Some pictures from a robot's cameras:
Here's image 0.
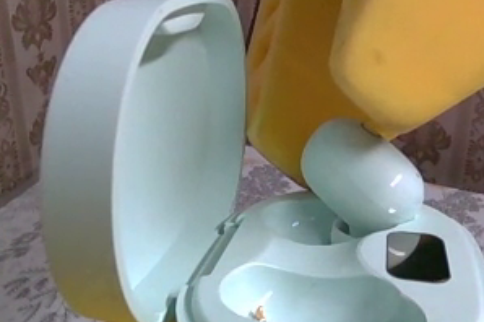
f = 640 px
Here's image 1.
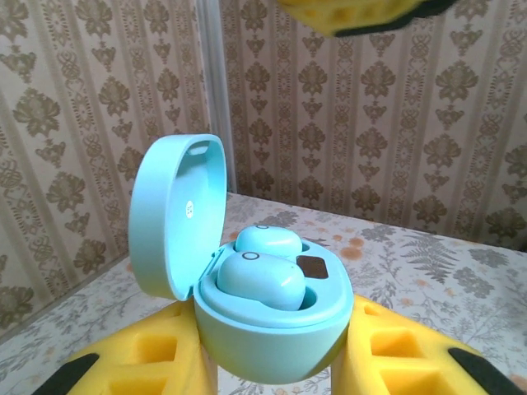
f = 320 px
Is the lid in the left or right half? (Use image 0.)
Left
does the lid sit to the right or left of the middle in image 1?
Left
